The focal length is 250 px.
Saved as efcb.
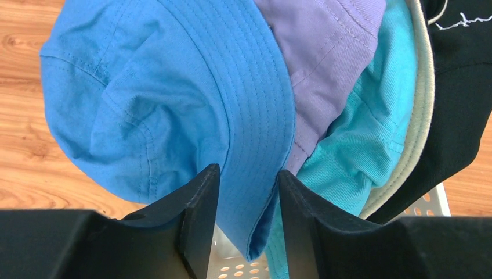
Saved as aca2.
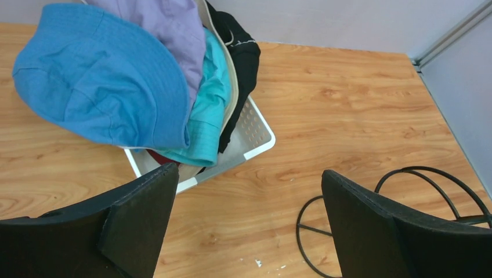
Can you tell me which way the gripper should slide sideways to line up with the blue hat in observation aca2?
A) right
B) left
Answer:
B
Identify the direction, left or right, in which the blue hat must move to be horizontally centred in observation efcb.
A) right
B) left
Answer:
A
